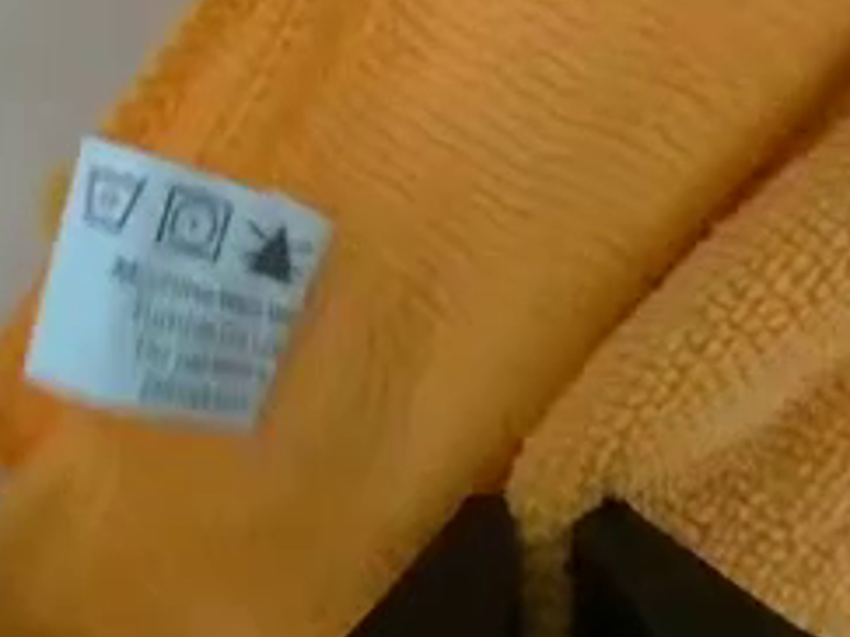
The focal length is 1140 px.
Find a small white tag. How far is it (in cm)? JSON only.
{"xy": [187, 253], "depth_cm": 11.2}
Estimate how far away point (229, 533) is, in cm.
12.1
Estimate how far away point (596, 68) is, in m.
0.119
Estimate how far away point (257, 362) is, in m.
0.119
